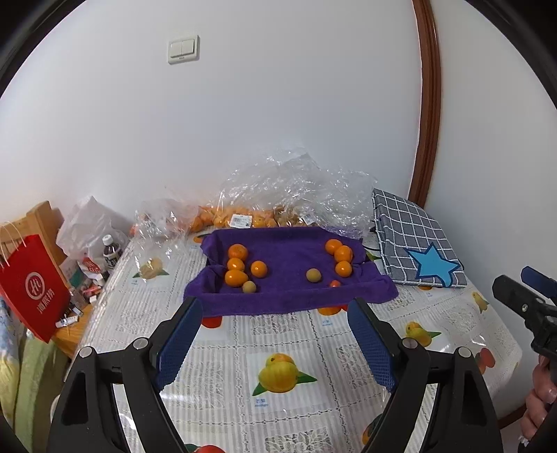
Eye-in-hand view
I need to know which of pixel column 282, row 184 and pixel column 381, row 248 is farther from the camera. pixel column 282, row 184
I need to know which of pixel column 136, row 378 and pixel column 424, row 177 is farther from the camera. pixel column 424, row 177
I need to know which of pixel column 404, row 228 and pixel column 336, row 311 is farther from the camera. pixel column 404, row 228
